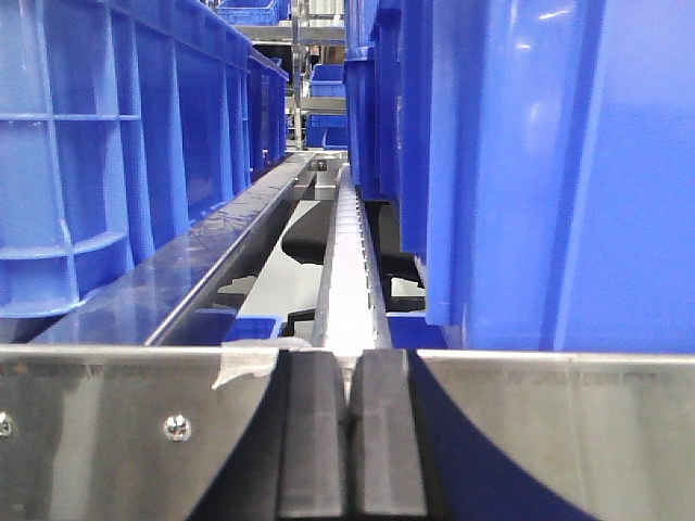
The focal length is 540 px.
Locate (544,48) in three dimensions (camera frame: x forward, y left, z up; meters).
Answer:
(0.150, -0.055, 0.054)

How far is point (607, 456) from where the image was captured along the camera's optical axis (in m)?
0.187

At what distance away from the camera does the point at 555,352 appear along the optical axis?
17.9 centimetres

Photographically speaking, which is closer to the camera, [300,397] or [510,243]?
[300,397]

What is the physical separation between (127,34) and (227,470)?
252 millimetres

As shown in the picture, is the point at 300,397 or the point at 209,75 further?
the point at 209,75

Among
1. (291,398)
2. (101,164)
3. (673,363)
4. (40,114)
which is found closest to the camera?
(291,398)

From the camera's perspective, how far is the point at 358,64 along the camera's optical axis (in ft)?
1.917

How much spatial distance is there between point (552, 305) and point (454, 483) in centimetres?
13.4

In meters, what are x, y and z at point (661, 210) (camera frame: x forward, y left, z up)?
(0.178, -0.104, 0.010)

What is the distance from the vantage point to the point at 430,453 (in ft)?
0.253

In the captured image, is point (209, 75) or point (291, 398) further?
point (209, 75)

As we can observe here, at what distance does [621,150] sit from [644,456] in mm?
107

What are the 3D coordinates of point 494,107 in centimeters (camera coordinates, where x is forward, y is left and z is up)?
(16.4, -4.6, 4.1)

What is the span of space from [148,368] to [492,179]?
0.133m

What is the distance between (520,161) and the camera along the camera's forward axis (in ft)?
0.585

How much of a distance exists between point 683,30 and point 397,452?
0.500ft

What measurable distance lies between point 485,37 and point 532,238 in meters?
0.070

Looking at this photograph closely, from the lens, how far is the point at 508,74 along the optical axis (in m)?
0.159

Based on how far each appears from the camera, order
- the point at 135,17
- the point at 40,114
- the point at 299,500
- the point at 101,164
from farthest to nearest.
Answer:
the point at 135,17
the point at 101,164
the point at 40,114
the point at 299,500

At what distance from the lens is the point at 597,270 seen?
0.182 metres

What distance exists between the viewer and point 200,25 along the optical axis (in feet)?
1.291

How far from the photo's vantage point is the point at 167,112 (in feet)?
1.057
